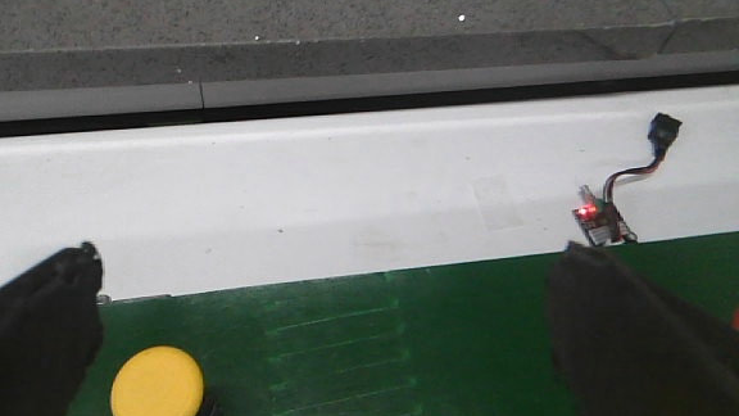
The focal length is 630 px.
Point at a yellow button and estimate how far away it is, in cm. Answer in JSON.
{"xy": [155, 398], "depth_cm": 24.0}
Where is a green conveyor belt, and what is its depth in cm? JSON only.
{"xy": [407, 372], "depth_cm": 34.6}
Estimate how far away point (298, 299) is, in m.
0.365
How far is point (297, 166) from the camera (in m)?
0.505
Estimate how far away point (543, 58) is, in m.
0.510
